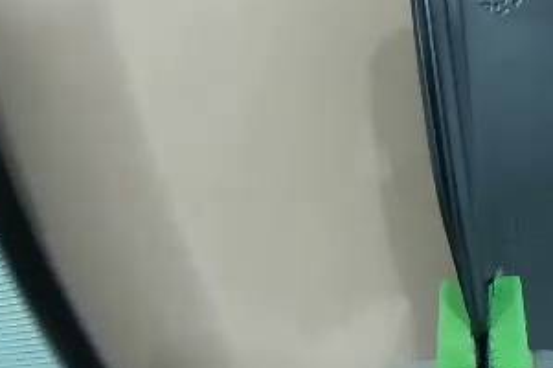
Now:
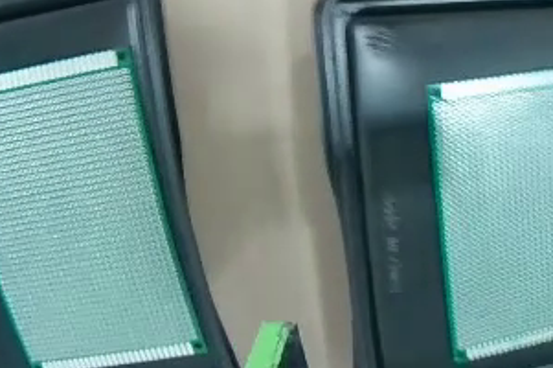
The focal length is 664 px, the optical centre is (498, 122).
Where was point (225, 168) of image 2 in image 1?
[76, 164]
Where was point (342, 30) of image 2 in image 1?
moved
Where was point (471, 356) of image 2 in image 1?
out of view
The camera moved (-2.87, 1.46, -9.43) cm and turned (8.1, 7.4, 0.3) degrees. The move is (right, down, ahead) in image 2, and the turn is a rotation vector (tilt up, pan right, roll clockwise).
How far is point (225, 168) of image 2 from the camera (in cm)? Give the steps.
Match in image 1: (76, 164)
Lens distortion: too large to triangulate
Depth ≈ 22.2 cm
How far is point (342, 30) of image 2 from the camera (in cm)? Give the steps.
Match in image 1: it moved, so can't triangulate
Depth ≈ 21.5 cm
